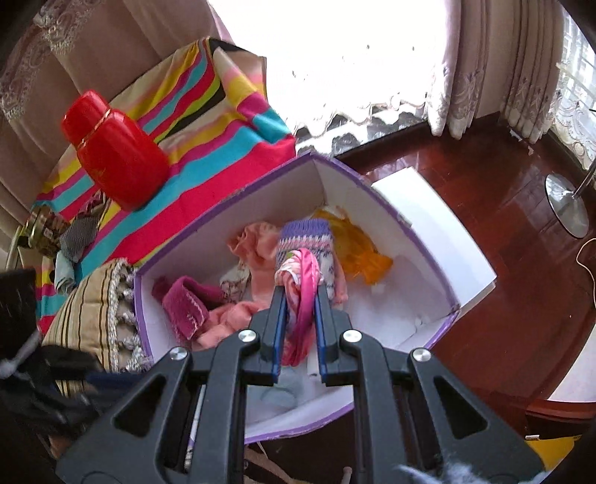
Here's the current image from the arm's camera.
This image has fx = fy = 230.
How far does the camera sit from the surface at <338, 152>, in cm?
101.2 centimeters
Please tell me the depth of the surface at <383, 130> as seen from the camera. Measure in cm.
101.3 centimeters
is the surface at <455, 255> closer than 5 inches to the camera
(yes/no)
no
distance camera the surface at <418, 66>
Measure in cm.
75.8 centimeters
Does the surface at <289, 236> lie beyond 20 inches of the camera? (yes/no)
no
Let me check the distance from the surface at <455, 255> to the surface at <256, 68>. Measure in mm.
492 millimeters
